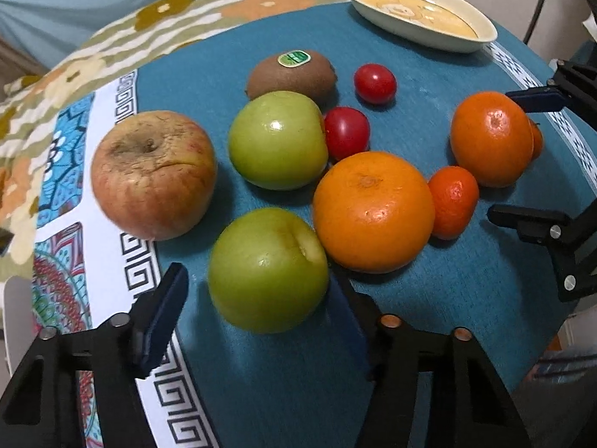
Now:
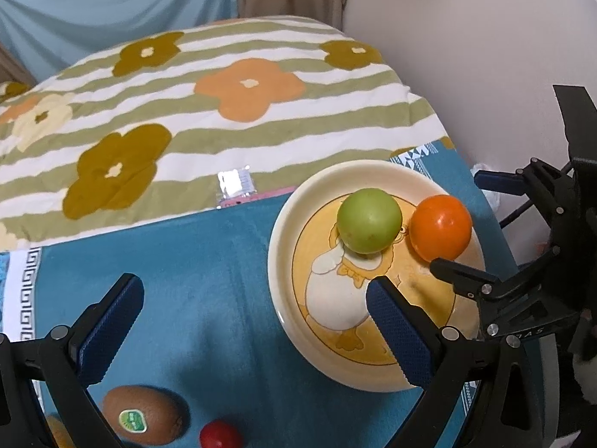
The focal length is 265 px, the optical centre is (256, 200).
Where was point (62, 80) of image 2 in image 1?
[85, 49]
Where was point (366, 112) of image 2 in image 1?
hidden
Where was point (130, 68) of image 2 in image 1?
[151, 21]
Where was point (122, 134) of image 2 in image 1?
[166, 54]
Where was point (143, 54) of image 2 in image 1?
[160, 10]
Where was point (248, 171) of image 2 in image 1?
hidden
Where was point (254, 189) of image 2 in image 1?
hidden
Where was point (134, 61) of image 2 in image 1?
[153, 16]
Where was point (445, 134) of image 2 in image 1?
hidden
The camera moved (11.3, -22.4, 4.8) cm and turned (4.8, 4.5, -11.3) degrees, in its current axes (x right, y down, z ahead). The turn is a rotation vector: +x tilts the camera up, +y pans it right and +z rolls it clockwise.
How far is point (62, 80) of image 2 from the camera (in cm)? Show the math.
Match in image 1: (85, 49)
Lens distortion: too large to triangulate
Estimated depth ≈ 74.4 cm
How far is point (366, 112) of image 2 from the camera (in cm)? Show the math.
Match in image 1: hidden, so can't triangulate
Estimated depth ≈ 58.3 cm
